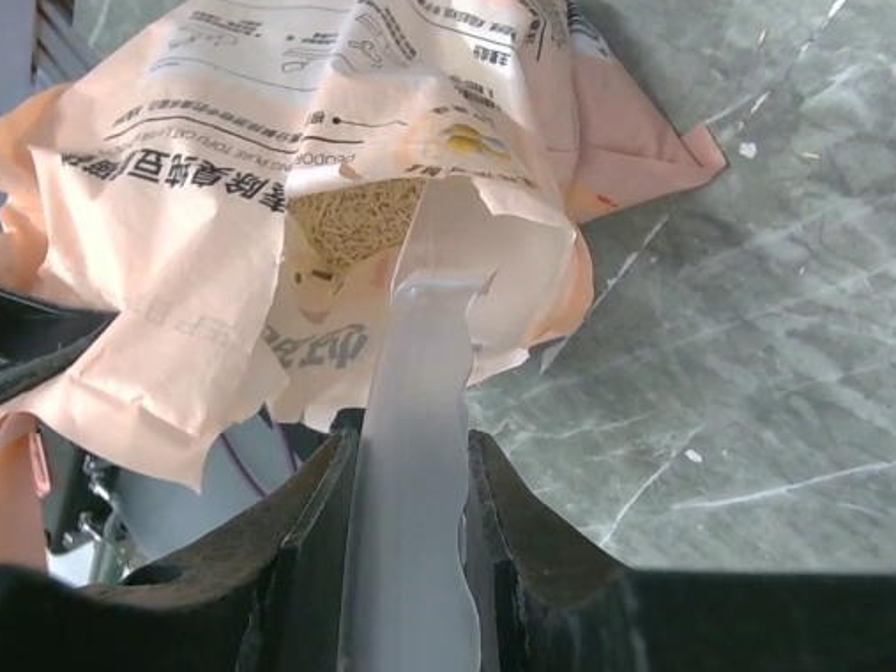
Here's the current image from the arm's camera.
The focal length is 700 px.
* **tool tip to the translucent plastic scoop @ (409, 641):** 4.2 cm
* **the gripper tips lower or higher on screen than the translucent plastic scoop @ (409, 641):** higher
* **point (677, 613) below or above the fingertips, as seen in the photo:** below
